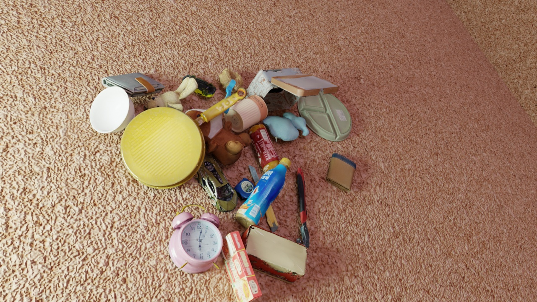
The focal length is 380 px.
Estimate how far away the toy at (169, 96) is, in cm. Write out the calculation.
Endpoints: (147, 108), (196, 80)
Real size ≈ 15.4 cm
Apparent size = √((196 - 147)² + (108 - 80)²) = 56 px
Distance from the camera = focal length × real size / apparent size = 380 × 15.4 / 56 = 104.5 cm
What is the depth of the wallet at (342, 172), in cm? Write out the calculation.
Endpoints: (345, 157), (337, 187)
Real size ≈ 10.0 cm
Apparent size = √((345 - 337)² + (187 - 157)²) = 31 px
Distance from the camera = focal length × real size / apparent size = 380 × 10.0 / 31 = 122.6 cm
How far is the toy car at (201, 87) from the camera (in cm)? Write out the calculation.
Endpoints: (182, 78), (214, 94)
Real size ≈ 10.7 cm
Apparent size = √((214 - 182)² + (94 - 78)²) = 36 px
Distance from the camera = focal length × real size / apparent size = 380 × 10.7 / 36 = 112.9 cm
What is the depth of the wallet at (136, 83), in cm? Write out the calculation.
Endpoints: (102, 79), (164, 87)
Real size ≈ 16.5 cm
Apparent size = √((164 - 102)² + (87 - 79)²) = 63 px
Distance from the camera = focal length × real size / apparent size = 380 × 16.5 / 63 = 99.5 cm
